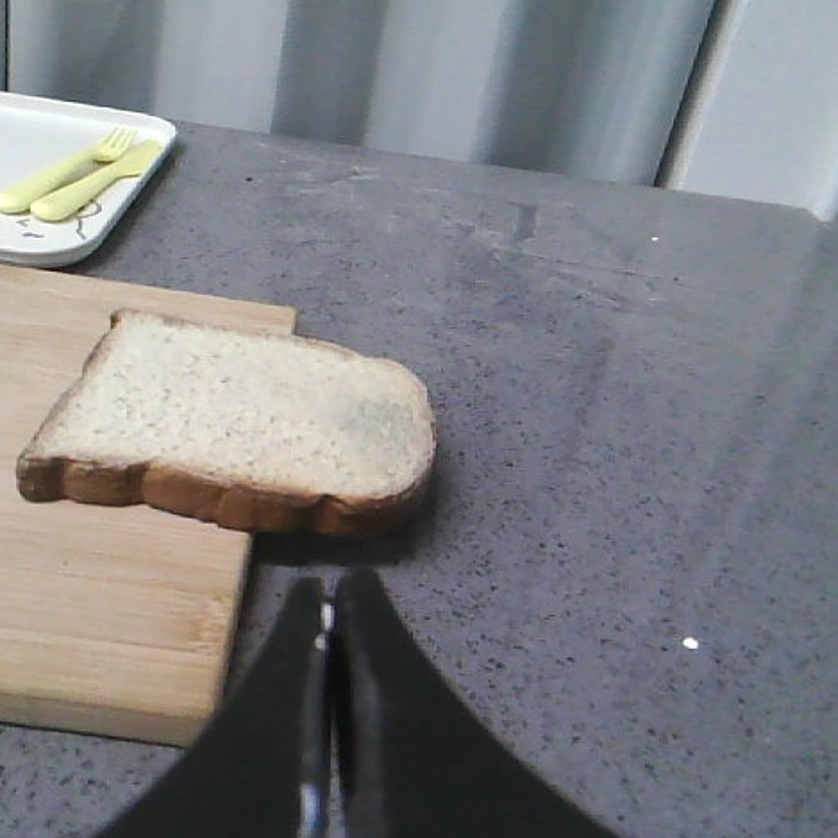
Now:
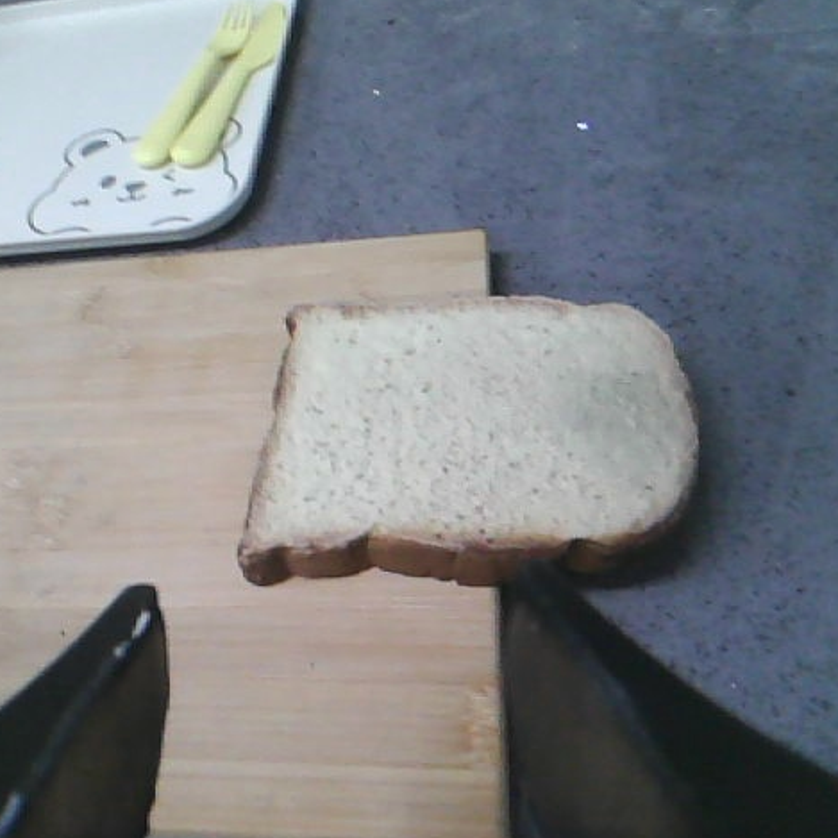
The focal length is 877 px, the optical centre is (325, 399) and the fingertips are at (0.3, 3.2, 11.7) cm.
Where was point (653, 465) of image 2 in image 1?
[396, 461]
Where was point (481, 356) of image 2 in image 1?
[275, 370]
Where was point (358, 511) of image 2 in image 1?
[142, 447]
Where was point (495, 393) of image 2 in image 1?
[282, 394]
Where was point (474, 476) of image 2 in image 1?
[251, 441]
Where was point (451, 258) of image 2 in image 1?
[264, 319]
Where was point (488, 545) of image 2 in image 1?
[252, 486]
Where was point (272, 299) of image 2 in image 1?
[99, 312]
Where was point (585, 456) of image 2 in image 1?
[345, 446]
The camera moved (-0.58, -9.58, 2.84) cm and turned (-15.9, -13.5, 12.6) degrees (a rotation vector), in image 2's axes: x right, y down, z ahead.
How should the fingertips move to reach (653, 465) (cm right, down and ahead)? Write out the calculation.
In image 1: (396, 461)
Lens distortion: small
Without the rotation = (396, 461) rotated by (15.9, 13.5, -12.6) degrees = (601, 170)
Disparity in y = 170 - 465 = -295 px
Pixels from centre = 170 - 399 = -229 px
Depth = (focal length * move down - pixels from centre * move ahead) / disparity = (877 * (-9.58) - (-229) * 2.84) / (-295) = (-8401.66 - (-650.36)) / (-295) = -7751.3 / (-295) = 26.3 cm
Right of the camera = (x - centre x) * depth / focal length = (653 - 325) * 26.3 / 877 = 9.8 cm
Down from the camera = (y - centre y) * depth / focal length = (465 - 399) * 26.3 / 877 = 2.0 cm
From the fingertips = (right, down, depth) - fingertips = (9.8, 2.0, 26.3) - (0.3, 3.2, 11.7) = (9.5, -1.2, 14.6) cm
Between the fingers? no
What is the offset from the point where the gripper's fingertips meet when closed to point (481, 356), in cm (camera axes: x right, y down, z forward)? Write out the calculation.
In image 1: (275, 370)
Lens distortion: small
Without the rotation = (275, 370) rotated by (15.9, 13.5, -12.6) degrees = (452, 105)
Disparity in y = 105 - 356 = -251 px
Pixels from centre = 105 - 399 = -294 px
Depth = (focal length * move down - pixels from centre * move ahead) / disparity = (877 * (-9.58) - (-294) * 2.84) / (-251) = (-8401.66 - (-834.96)) / (-251) = -7566.7 / (-251) = 30.1 cm
Right of the camera = (x - centre x) * depth / focal length = (481 - 325) * 30.1 / 877 = 5.4 cm
Down from the camera = (y - centre y) * depth / focal length = (356 - 399) * 30.1 / 877 = -1.5 cm
From the fingertips = (right, down, depth) - fingertips = (5.4, -1.5, 30.1) - (0.3, 3.2, 11.7) = (5.1, -4.7, 18.4) cm
Between the fingers? no
